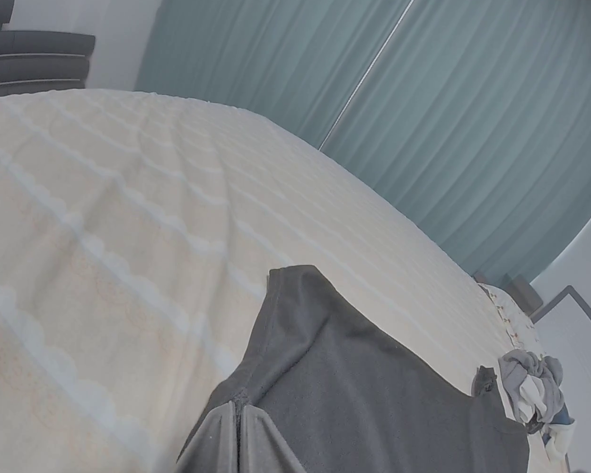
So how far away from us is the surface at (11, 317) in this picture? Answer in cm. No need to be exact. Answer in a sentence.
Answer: It's 7 cm away.
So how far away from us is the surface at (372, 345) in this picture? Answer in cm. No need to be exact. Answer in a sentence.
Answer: It's 23 cm away.
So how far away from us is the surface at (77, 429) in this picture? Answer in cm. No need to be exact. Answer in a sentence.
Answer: It's 6 cm away.
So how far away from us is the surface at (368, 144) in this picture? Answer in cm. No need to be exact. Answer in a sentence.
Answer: It's 149 cm away.
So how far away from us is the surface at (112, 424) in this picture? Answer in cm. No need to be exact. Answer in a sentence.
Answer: It's 7 cm away.
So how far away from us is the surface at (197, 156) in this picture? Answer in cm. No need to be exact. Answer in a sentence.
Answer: It's 37 cm away.
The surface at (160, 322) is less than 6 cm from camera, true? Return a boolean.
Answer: False
